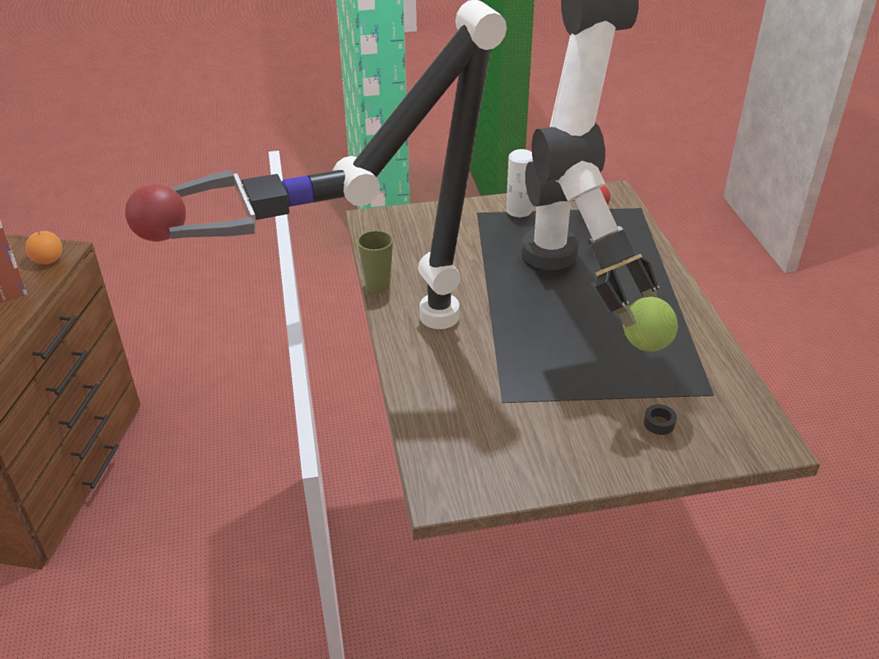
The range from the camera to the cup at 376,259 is 1.7 metres.
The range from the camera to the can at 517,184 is 1.9 metres.
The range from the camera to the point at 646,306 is 1.4 metres.
